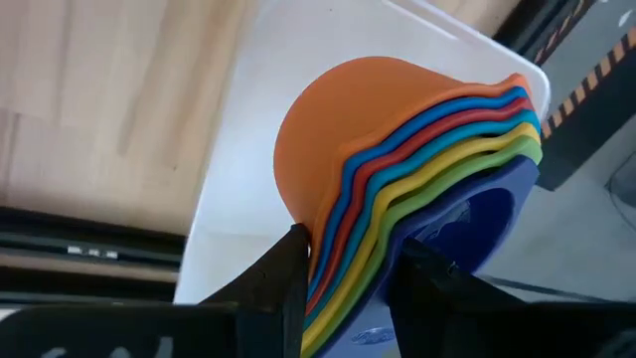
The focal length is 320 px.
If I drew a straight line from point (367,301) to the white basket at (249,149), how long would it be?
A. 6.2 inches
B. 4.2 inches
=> A
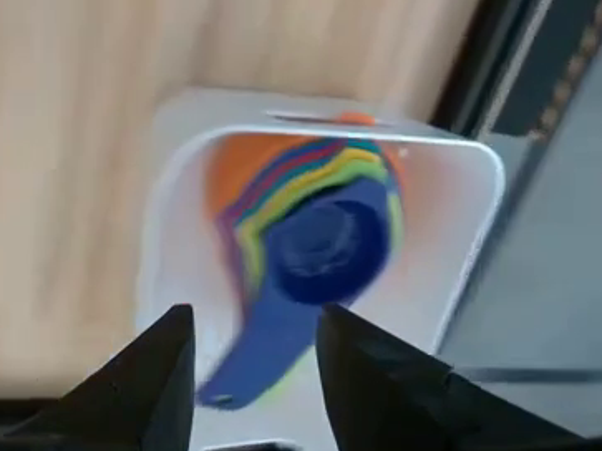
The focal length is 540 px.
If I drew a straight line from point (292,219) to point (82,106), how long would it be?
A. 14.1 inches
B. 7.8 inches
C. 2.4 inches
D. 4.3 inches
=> D
